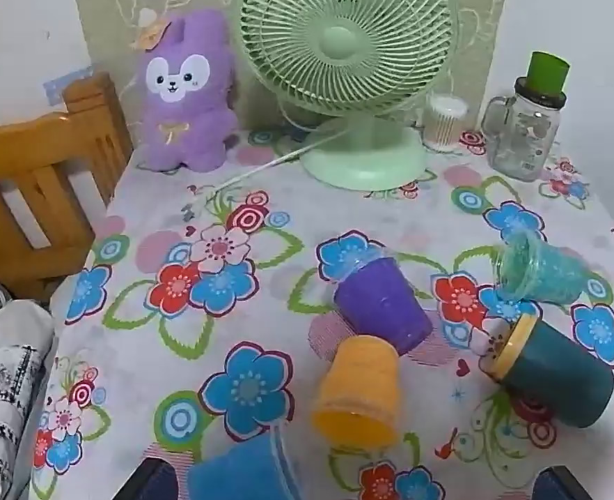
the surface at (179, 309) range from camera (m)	0.42
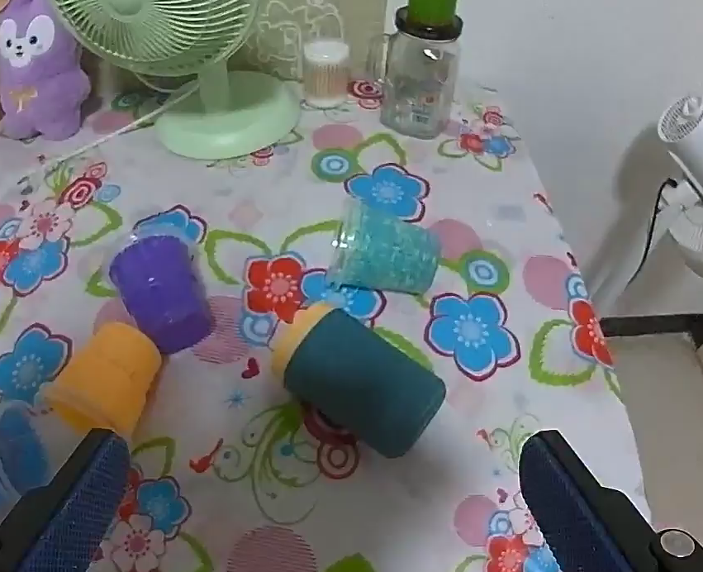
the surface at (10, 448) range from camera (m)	0.31
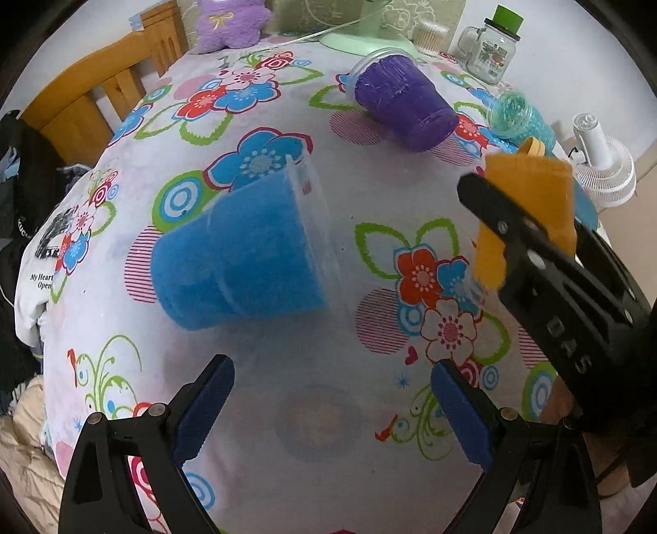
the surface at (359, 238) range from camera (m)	0.16
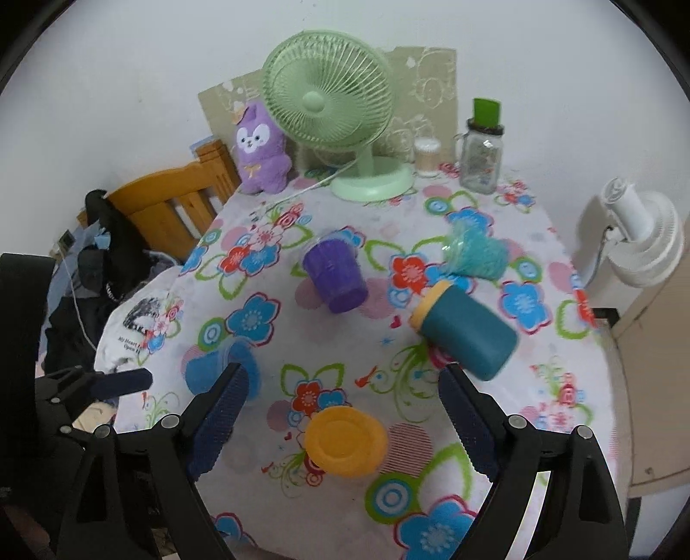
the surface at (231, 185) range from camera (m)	0.62
